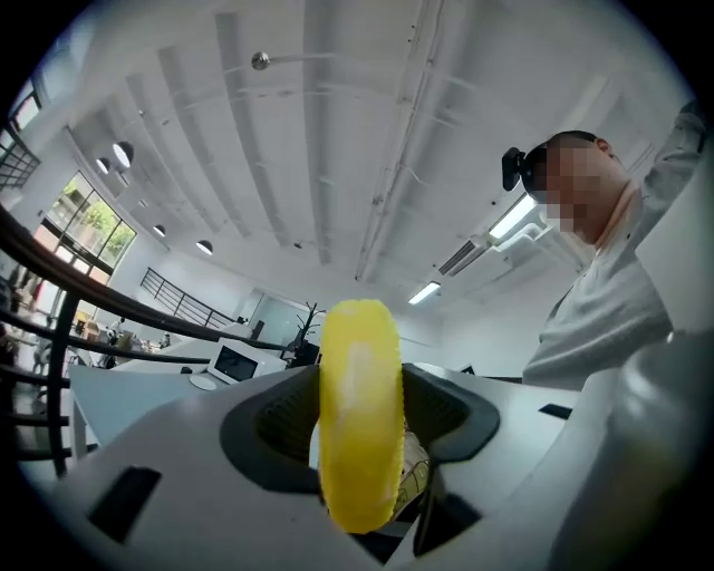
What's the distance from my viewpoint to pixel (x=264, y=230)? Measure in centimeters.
around 464.5 cm

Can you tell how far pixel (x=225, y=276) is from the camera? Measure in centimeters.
around 473.9 cm

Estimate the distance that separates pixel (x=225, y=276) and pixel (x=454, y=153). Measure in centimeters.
around 652.9 cm

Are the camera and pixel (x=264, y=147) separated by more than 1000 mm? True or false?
true

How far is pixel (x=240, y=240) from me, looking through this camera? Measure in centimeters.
around 526.5 cm

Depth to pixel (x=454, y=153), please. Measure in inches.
around 61.1 in

